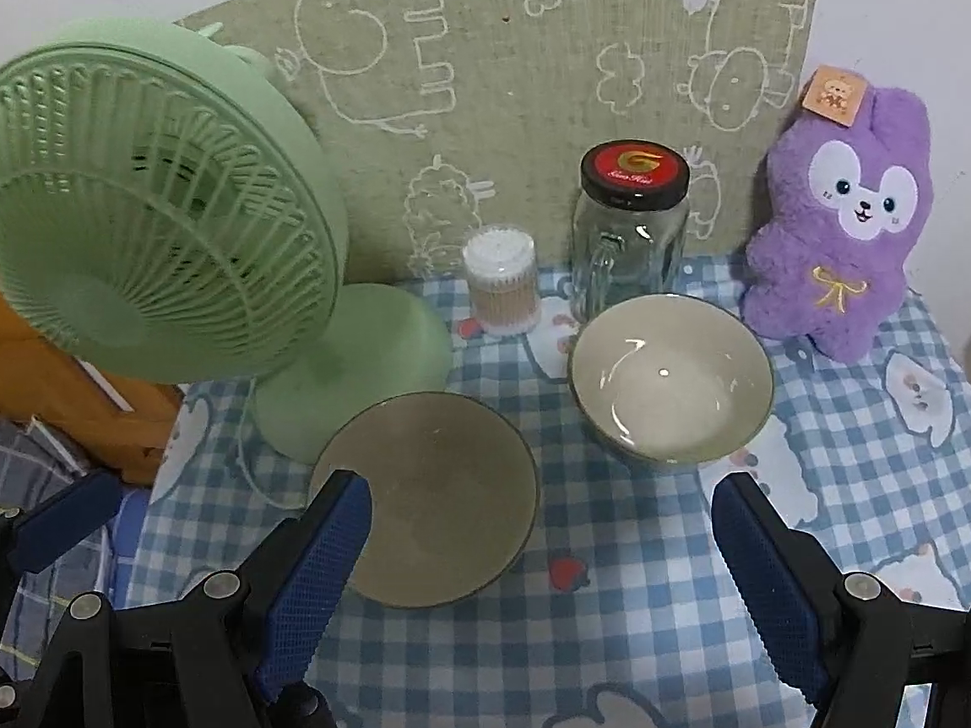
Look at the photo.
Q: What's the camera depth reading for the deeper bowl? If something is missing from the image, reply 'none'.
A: Somewhere near 339 mm.
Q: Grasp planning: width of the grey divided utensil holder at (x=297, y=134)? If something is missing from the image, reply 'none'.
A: none
